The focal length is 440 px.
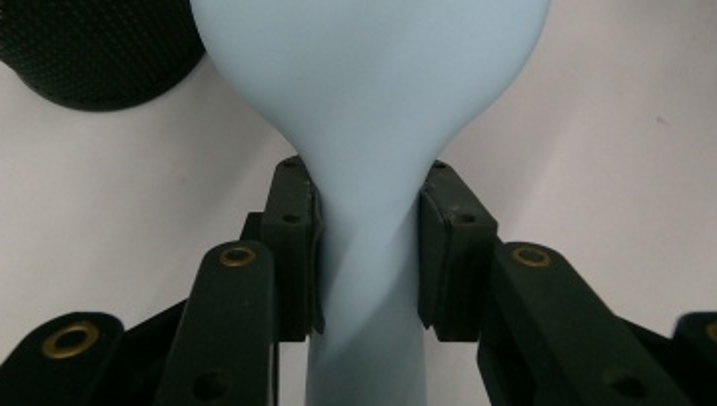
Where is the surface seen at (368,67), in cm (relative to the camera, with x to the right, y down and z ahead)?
(0.2, -2.3, 7.3)

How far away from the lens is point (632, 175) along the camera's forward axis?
0.560 feet

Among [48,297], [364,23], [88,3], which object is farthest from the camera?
[48,297]

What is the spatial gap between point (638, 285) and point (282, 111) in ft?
0.484

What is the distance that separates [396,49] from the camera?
7.2 centimetres

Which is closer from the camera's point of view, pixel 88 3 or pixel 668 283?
pixel 88 3

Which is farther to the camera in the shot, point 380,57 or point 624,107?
point 624,107

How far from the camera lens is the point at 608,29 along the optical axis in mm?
186

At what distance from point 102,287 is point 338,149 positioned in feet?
0.371

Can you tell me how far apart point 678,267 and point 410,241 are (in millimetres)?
127

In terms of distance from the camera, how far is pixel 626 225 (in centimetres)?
16.6

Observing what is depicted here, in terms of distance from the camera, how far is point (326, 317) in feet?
0.298

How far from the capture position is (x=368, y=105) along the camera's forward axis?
0.076m

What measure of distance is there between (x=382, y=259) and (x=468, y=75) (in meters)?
0.039

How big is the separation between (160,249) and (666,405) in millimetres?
144

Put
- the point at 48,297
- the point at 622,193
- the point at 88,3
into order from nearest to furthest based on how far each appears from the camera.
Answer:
1. the point at 88,3
2. the point at 48,297
3. the point at 622,193

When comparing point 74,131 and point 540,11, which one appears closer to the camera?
point 540,11

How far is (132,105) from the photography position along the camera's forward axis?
0.159 m

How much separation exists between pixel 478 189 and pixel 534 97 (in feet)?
0.151

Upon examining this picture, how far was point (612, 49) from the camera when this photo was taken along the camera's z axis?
0.184 m

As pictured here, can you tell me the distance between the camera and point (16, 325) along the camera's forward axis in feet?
0.457

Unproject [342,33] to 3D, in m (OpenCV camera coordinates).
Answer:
(-0.003, -0.028, 0.071)

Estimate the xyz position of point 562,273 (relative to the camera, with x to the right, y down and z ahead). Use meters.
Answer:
(0.032, 0.011, 0.071)
